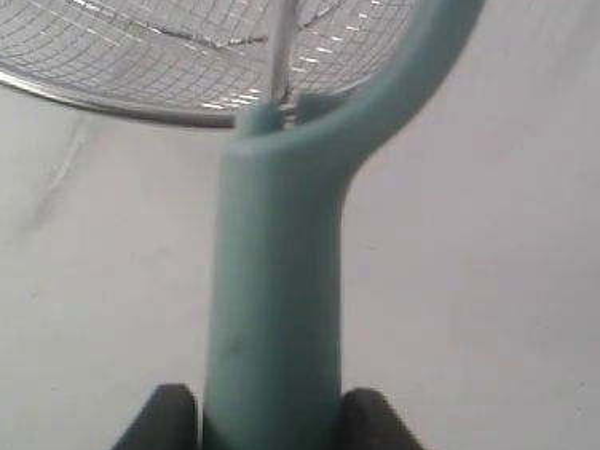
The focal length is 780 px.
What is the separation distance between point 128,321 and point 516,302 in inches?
5.77

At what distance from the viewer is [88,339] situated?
0.305 m

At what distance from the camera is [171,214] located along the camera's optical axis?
30.5 centimetres

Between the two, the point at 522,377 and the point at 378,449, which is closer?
the point at 378,449

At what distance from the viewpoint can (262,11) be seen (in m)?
0.304

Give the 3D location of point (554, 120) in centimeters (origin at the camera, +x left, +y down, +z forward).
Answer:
(-9.3, -3.8, 29.4)

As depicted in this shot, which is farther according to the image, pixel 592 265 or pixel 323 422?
pixel 592 265

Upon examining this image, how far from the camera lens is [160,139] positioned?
0.307 meters

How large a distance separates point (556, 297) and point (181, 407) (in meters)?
0.214

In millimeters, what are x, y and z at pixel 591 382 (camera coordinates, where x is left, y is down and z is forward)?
(-104, 56, 287)

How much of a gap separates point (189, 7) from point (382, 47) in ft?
0.251

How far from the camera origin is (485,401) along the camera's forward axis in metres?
0.289

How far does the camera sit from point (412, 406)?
11.49 inches

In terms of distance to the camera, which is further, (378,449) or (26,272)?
(26,272)

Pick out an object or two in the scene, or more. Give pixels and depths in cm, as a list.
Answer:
- peeler handle (276, 375): 10.3 cm

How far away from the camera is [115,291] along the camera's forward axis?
305mm

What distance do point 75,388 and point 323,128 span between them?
0.226m

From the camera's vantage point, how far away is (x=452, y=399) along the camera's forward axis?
0.291 metres
